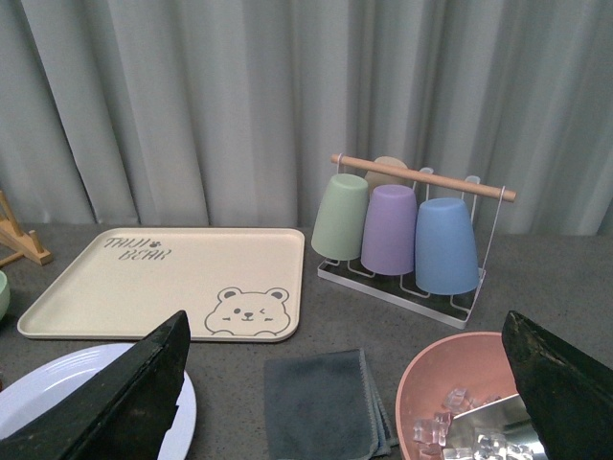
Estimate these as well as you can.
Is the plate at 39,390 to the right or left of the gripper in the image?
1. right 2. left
2. left
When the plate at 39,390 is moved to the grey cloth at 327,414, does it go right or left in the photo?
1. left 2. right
2. right
